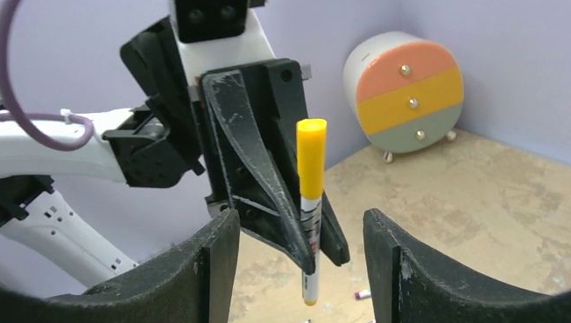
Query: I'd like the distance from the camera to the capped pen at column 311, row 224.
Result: 0.190 meters
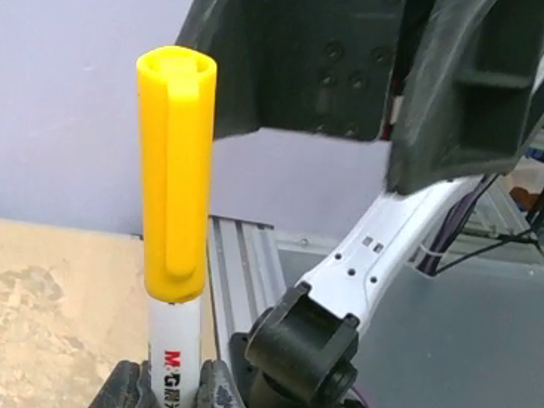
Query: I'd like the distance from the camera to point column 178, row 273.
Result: 0.108 meters
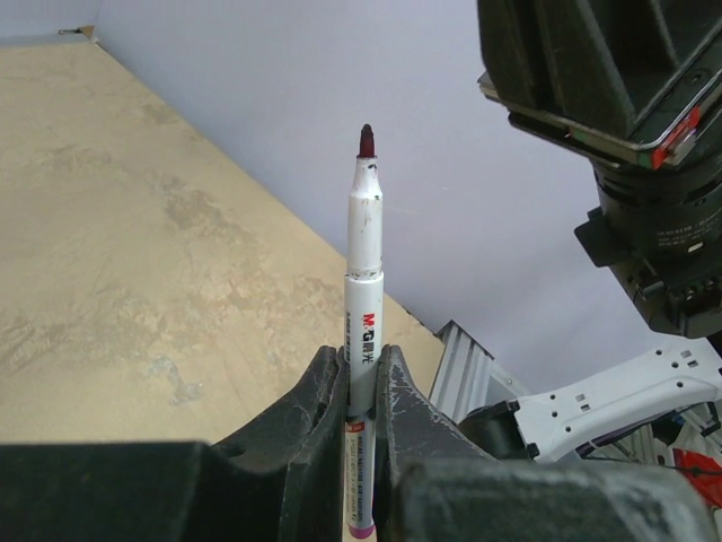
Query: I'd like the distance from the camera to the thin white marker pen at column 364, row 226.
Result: 0.110 meters
